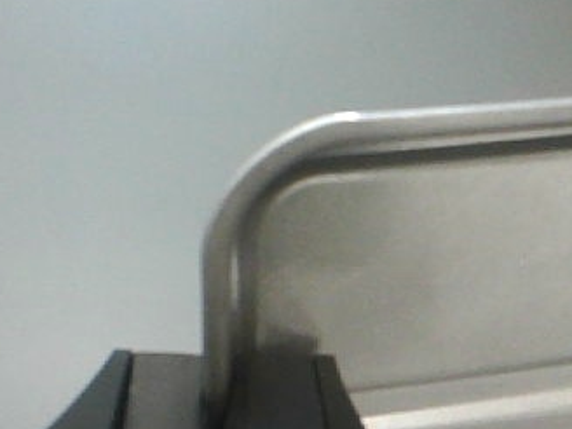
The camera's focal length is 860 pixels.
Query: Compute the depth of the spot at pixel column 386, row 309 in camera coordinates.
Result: Looks like 13.3 cm.
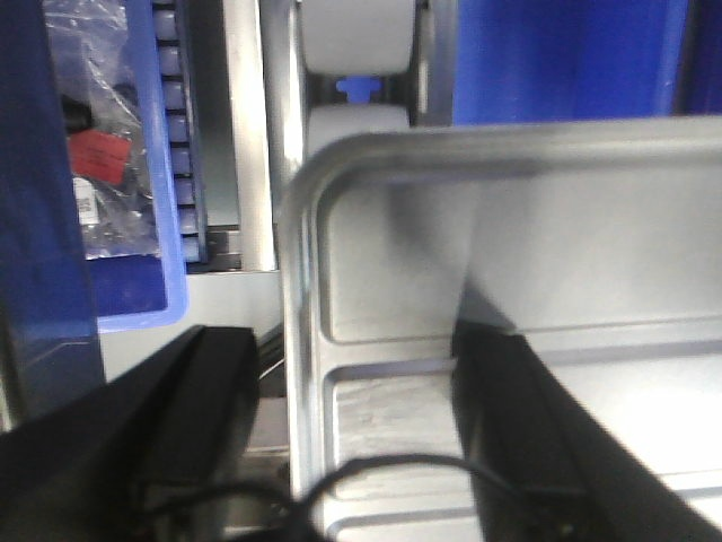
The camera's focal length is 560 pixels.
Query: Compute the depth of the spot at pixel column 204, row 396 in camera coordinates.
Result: Looks like 9.5 cm.
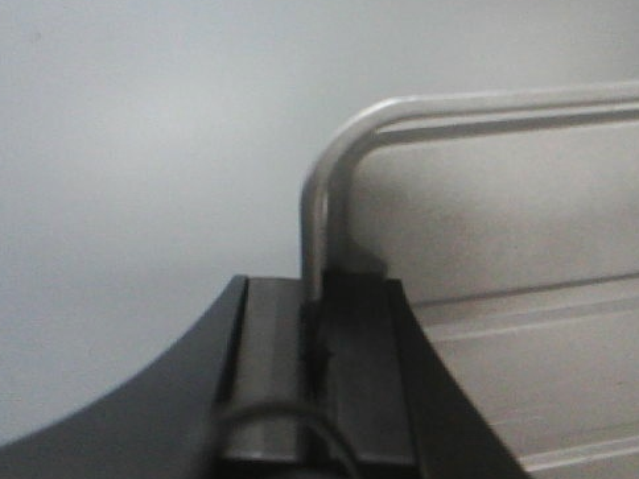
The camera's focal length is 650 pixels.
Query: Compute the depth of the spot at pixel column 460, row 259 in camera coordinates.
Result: Looks like 13.2 cm.
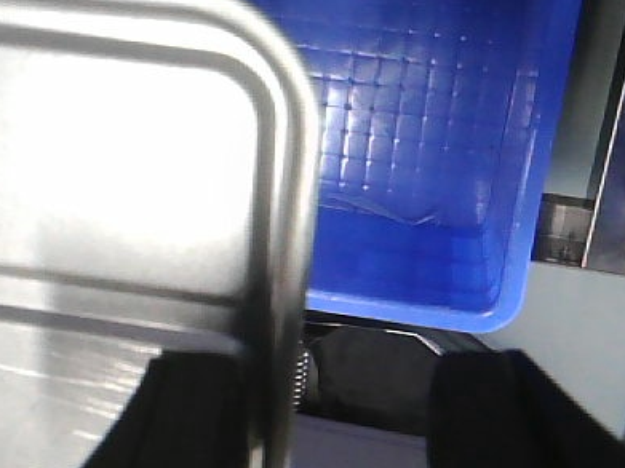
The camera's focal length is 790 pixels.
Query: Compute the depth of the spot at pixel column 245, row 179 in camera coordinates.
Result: Looks like 12.2 cm.
